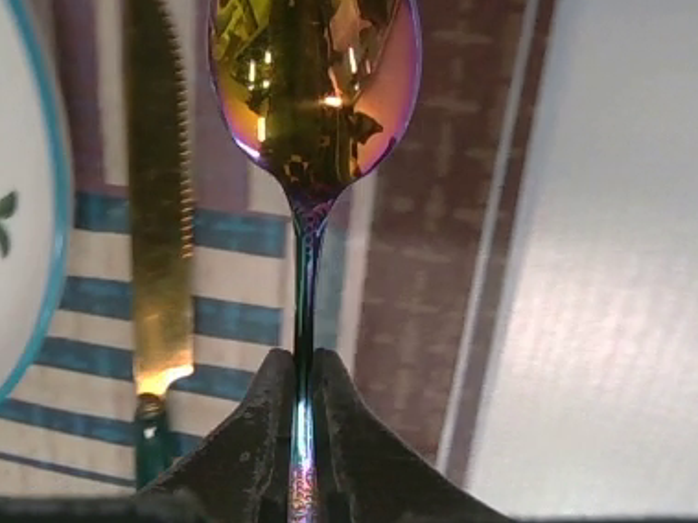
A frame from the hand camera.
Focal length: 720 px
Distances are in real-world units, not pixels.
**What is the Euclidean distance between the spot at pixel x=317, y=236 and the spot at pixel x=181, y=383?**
~9.2 centimeters

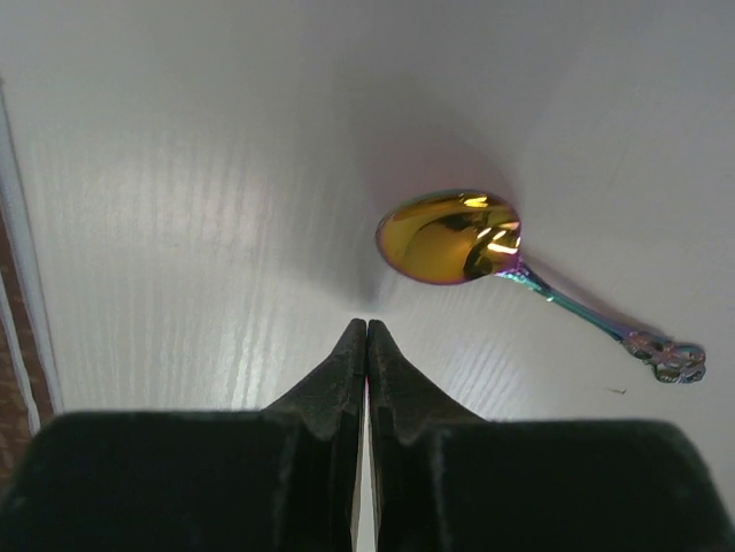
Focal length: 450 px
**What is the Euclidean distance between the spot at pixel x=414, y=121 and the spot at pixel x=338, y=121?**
~2.0 centimeters

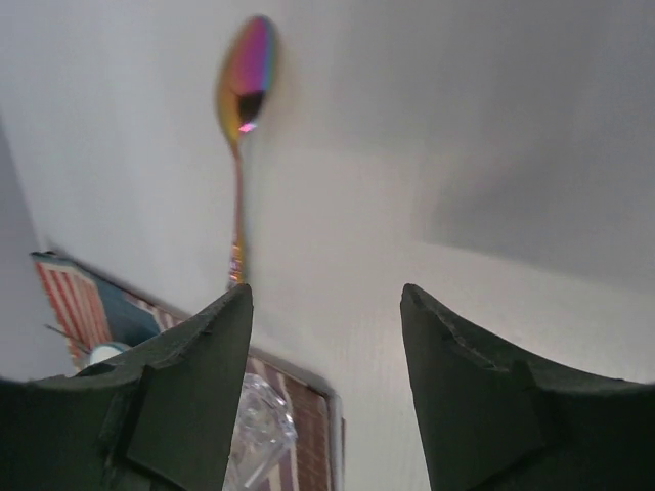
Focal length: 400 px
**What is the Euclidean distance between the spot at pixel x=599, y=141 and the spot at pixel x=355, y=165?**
~8.8 centimeters

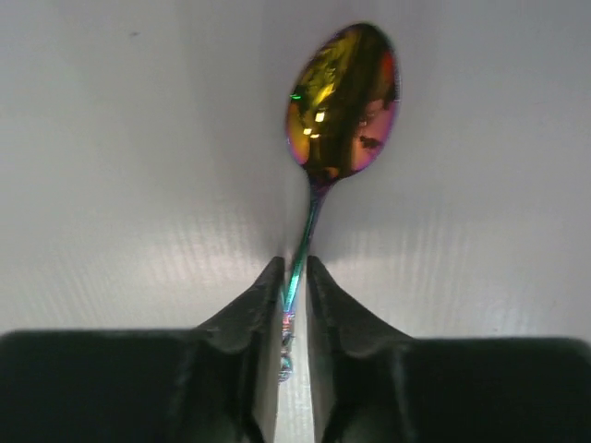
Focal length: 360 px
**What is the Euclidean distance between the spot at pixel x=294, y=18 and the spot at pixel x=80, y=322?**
~15.7 centimeters

